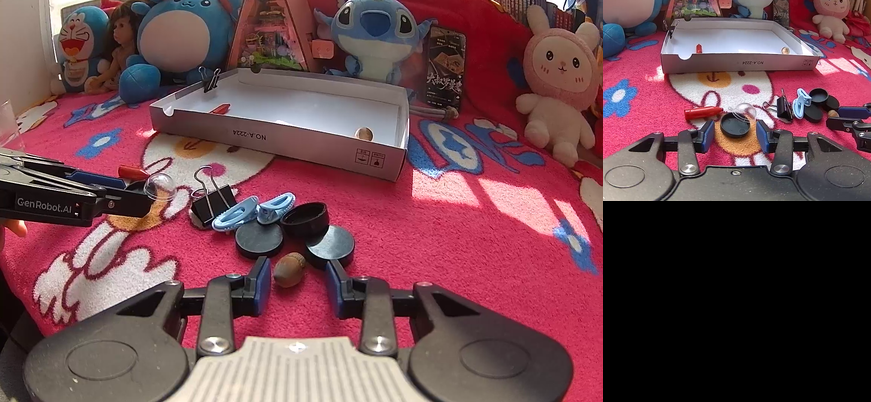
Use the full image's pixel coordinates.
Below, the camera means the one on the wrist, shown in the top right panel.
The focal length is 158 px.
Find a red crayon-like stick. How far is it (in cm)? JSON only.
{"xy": [703, 112], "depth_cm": 17.9}
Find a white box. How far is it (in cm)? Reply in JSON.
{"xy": [737, 63], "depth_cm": 25.6}
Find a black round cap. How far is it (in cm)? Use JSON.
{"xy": [734, 128], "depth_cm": 17.3}
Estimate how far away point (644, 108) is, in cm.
17.7
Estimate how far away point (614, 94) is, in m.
0.18
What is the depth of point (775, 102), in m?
0.22
